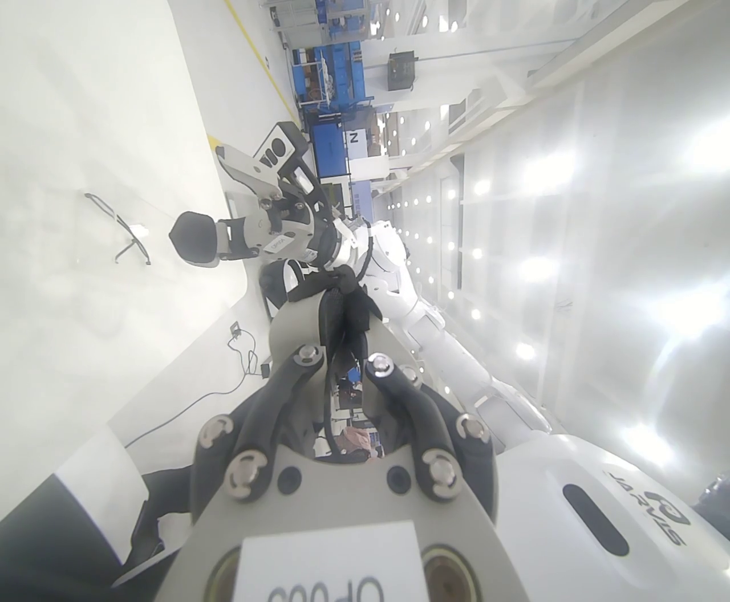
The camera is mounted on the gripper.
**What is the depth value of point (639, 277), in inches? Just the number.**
132.8

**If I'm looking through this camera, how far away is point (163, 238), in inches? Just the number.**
15.3

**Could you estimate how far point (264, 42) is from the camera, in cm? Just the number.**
339.9

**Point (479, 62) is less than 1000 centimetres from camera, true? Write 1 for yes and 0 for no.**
1

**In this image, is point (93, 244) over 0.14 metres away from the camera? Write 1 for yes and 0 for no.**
1

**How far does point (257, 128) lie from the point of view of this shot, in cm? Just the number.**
290.1

